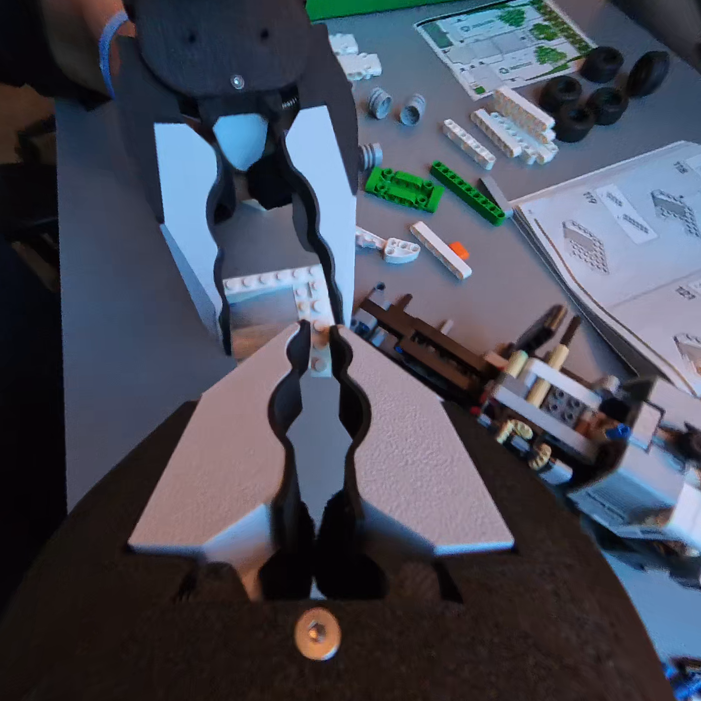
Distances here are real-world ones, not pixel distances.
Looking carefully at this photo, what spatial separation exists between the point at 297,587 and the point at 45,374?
21.9cm

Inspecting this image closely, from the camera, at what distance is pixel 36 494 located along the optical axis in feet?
0.689

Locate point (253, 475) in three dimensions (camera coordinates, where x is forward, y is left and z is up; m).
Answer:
(0.074, 0.020, -0.025)

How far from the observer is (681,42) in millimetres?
391

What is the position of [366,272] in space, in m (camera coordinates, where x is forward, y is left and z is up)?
(0.279, -0.009, 0.054)

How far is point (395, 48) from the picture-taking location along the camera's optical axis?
0.381m

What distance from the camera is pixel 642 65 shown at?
358mm

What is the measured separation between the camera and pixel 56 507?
217mm

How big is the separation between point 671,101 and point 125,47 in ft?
1.431

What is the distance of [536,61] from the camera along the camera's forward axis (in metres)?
0.383

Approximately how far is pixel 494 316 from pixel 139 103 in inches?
9.04

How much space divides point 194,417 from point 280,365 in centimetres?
2.8

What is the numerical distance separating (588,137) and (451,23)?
0.181 m

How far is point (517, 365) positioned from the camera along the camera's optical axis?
0.670 feet

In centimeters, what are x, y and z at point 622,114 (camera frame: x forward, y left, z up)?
(34.8, -22.2, 19.3)

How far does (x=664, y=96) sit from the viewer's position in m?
0.373

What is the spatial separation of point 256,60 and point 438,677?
208mm

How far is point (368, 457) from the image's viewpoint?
8.0 centimetres
